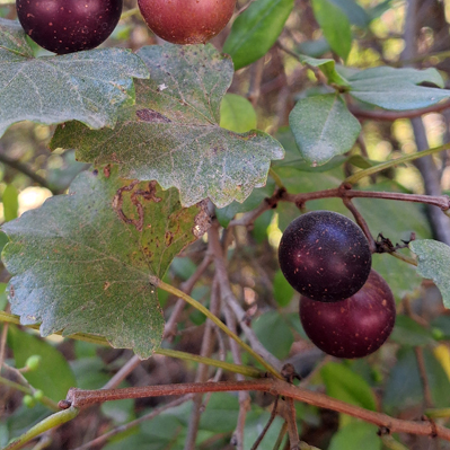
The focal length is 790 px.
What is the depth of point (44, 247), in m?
0.15
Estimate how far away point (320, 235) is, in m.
0.15
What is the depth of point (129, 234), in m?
0.16
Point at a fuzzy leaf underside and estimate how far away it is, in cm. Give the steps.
Pixel: (179, 131)
Endpoints: (60, 126), (281, 156)
Size in the image = sqrt((281 - 60)**2 + (156 - 126)**2) = 223 px
True size ~ 4.2 cm
Depth = focal length * true size / size in the image = 790 * 4.2 / 223 = 14.9 cm
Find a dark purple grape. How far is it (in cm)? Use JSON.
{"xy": [69, 0], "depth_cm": 14.2}
